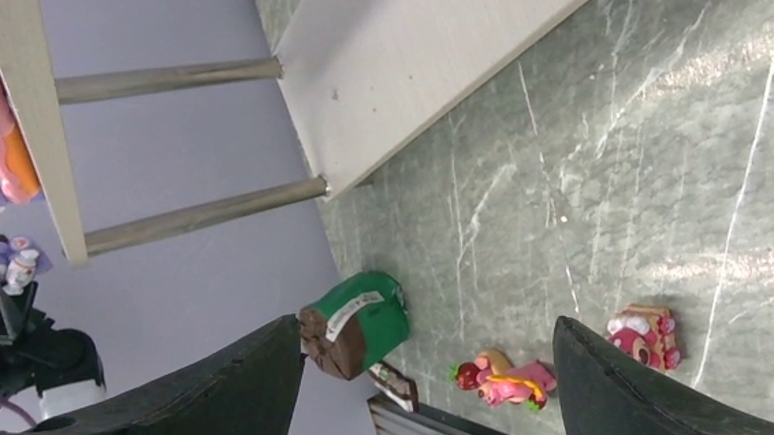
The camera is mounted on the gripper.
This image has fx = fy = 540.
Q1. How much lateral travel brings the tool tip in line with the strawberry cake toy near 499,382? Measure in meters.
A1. Roughly 0.058 m right.

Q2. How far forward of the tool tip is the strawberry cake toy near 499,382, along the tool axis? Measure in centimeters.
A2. 16.7 cm along the approach axis.

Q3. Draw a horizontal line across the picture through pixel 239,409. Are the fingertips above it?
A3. Yes.

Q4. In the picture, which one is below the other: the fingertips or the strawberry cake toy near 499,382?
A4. In the picture, the strawberry cake toy near 499,382 is below the fingertips.

